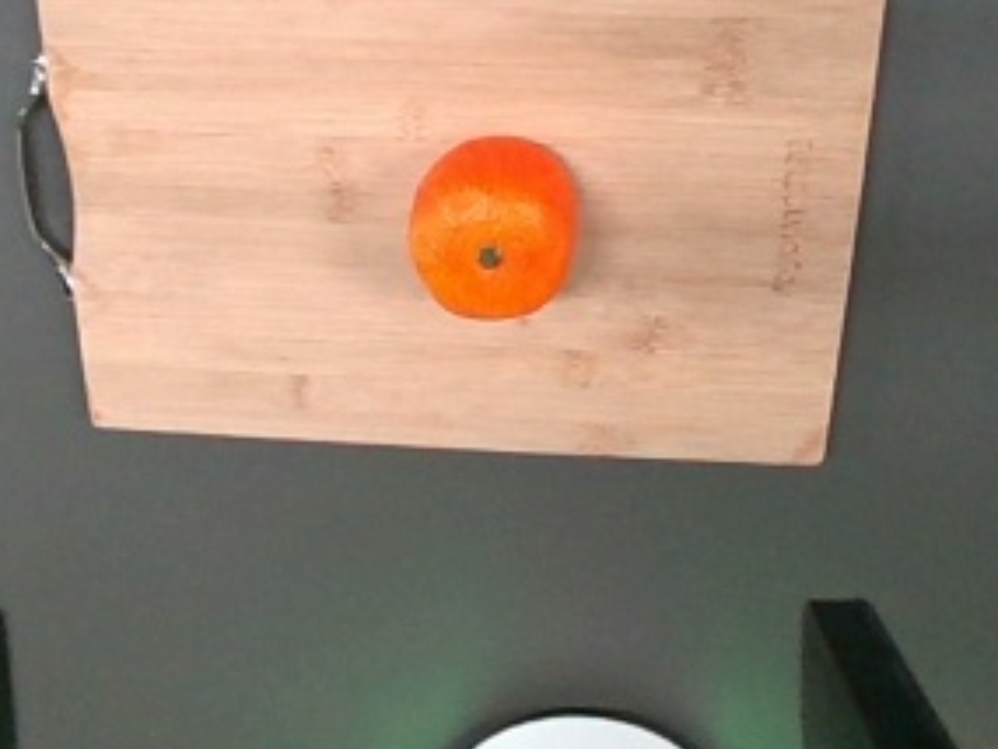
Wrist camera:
Question: Which one is physically more compact, the orange located at (499, 201) or the wooden board located at (264, 68)?
Answer: The orange

Question: If the robot picked up the wooden board located at (264, 68), would it need to carry it left or right to reach the orange located at (499, 201)?
Answer: Right

Question: Which way in the image, up or down, should the robot move the wooden board located at (264, 68) to put it at the orange located at (499, 201)?
Answer: Down

